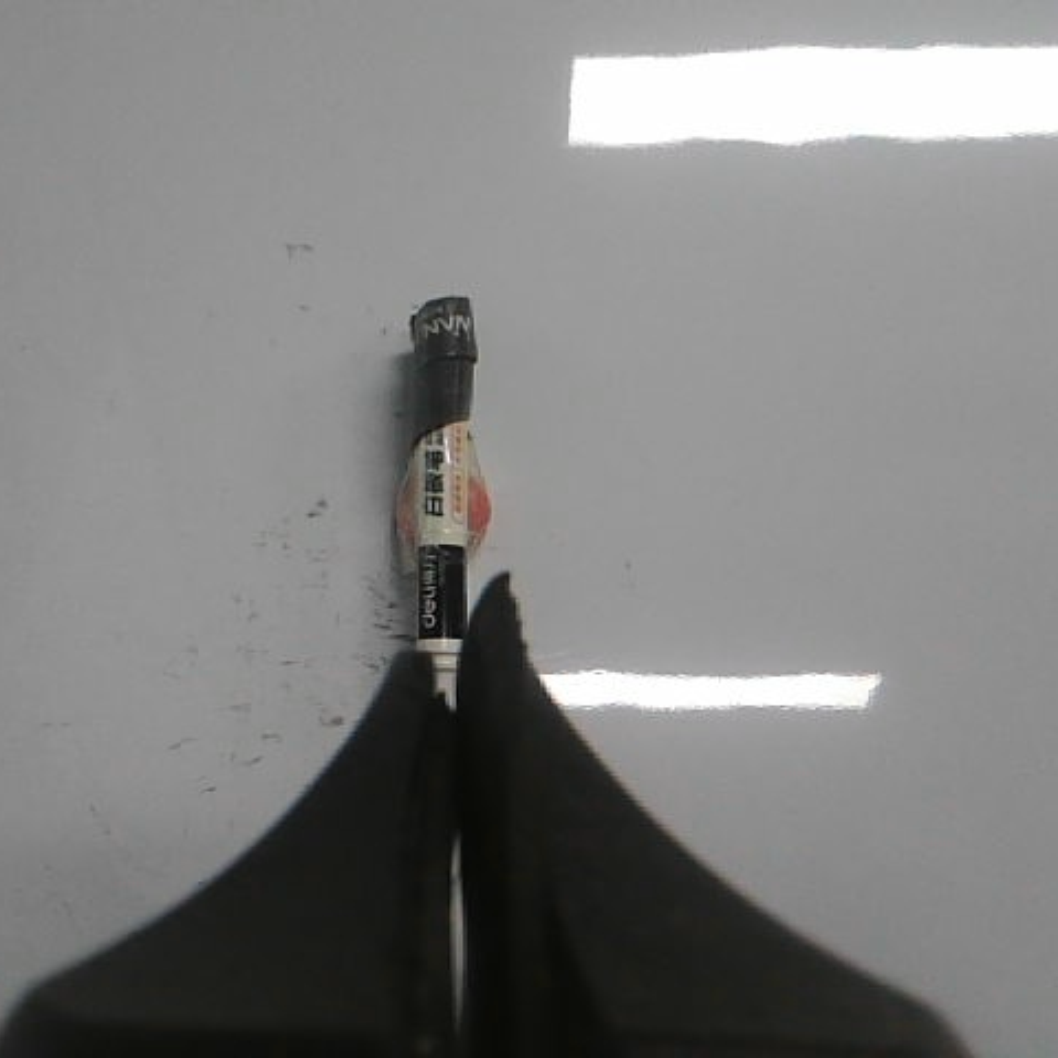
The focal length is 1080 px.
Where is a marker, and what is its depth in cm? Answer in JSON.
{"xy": [446, 508], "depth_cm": 32.6}
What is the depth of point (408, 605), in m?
0.345
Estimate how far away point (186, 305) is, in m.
0.366
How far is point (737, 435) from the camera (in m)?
0.361
